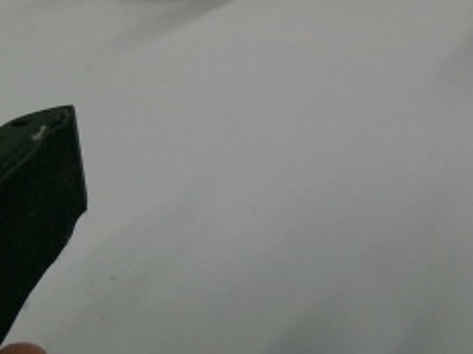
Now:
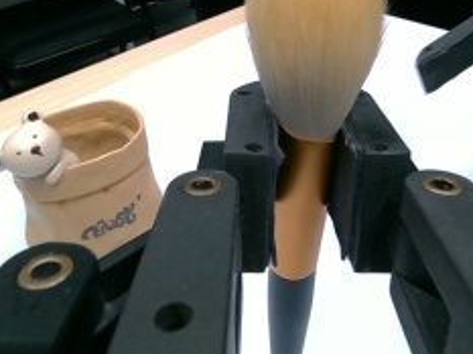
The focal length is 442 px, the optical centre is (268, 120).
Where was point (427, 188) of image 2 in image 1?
on the gripper
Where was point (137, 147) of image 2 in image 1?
out of view
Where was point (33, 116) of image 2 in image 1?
out of view
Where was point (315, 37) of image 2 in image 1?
out of view
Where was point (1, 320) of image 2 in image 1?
on the gripper
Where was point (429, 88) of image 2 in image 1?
out of view
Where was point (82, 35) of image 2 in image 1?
out of view
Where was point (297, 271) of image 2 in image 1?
out of view
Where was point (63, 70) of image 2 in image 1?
out of view
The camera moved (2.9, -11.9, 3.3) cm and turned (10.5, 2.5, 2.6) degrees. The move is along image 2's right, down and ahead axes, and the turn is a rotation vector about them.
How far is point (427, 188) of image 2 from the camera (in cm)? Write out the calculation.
Match in image 1: it moves with the camera, so can't triangulate
Estimated depth: about 7.4 cm
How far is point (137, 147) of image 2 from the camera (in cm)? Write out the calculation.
Match in image 1: out of view, so can't triangulate
Estimated depth: about 25.5 cm
